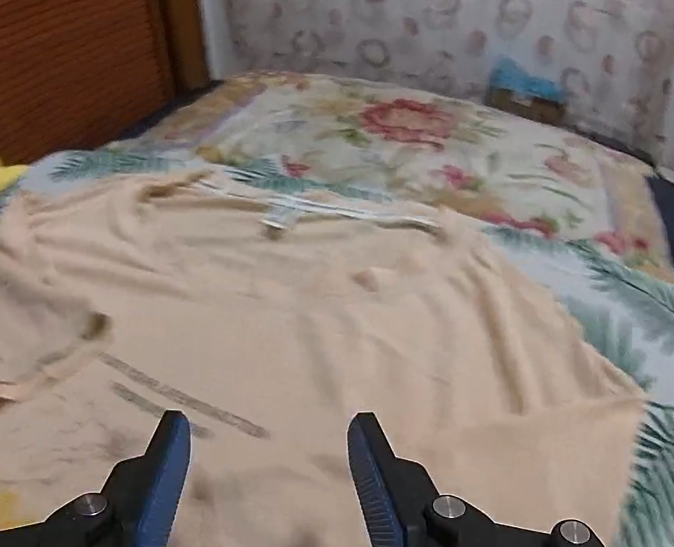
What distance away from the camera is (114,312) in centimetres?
22.1

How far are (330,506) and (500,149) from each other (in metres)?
1.059

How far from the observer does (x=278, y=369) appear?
19.6cm

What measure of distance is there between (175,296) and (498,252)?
19.3cm

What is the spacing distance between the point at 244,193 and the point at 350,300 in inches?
5.20

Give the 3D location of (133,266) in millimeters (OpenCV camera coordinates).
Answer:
(-125, -6, 251)

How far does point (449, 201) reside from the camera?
82.3 cm

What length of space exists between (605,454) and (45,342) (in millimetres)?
292

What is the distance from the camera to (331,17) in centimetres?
180.7

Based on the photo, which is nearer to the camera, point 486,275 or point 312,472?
point 312,472

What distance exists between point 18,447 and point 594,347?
305 mm

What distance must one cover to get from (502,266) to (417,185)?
63.6cm

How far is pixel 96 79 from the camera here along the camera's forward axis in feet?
3.100

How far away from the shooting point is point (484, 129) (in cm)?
111.4

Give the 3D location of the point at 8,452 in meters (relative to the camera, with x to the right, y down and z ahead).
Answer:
(-0.152, 0.083, 0.150)

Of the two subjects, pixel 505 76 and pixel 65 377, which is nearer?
pixel 65 377

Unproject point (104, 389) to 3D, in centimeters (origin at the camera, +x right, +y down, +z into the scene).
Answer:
(-11.1, 5.5, 18.4)

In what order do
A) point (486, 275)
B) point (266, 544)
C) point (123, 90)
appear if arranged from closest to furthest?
point (266, 544) < point (486, 275) < point (123, 90)

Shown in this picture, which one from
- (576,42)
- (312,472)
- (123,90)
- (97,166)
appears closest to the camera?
(312,472)

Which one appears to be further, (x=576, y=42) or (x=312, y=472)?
(x=576, y=42)

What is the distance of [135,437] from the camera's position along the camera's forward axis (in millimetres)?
166

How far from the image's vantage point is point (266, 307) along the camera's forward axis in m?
0.226

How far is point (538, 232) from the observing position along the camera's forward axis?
76.5 centimetres
